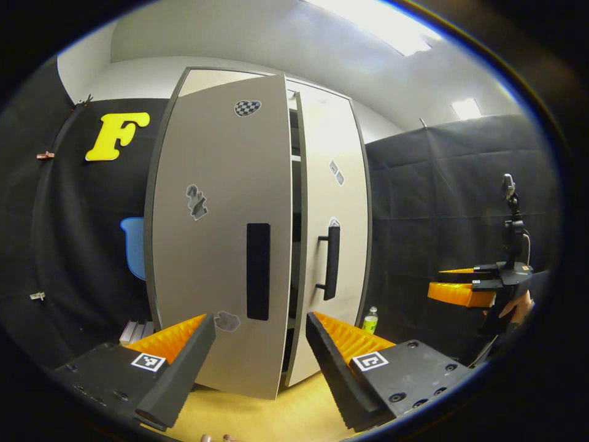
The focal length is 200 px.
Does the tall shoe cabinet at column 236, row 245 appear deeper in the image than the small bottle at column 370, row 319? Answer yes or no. no
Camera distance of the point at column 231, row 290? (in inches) 11.7in
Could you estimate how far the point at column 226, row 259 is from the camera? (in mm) 300mm
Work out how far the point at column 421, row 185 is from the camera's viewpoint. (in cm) 94.7cm
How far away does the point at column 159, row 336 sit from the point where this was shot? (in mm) 76mm
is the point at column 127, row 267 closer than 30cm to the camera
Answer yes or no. no
